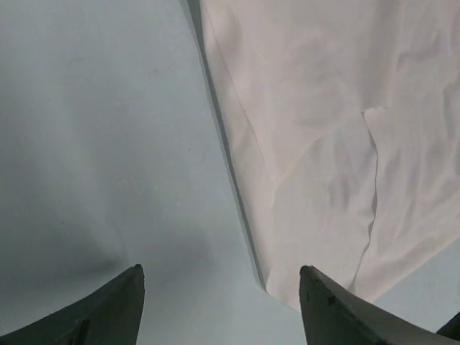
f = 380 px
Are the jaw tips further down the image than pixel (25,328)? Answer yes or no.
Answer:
no
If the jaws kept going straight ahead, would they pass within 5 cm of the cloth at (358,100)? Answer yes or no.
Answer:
no
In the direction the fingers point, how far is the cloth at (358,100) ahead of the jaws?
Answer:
11.5 cm
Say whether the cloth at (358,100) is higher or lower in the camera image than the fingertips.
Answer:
higher
